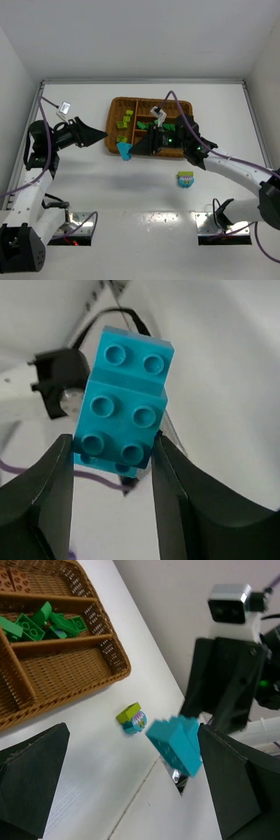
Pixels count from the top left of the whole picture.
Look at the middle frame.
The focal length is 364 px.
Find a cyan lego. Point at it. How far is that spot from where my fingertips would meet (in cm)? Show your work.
Where the fingertips would meet: at (113, 444), depth ~ 14.9 cm
Cyan lego: at (121, 410), depth ~ 13.8 cm
Ahead = object depth - fingertip depth = 13.8 - 14.9 = -1.1 cm
Right of the fingertips ~ 0.3 cm
Down from the fingertips ~ -1.4 cm
Distance = sqrt(ahead**2 + right**2 + down**2) = sqrt((-1.1)**2 + 0.3**2 + (-1.4)**2) = 1.8 cm
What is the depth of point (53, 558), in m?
0.088
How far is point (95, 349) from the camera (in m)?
0.701
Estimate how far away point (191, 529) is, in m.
0.067
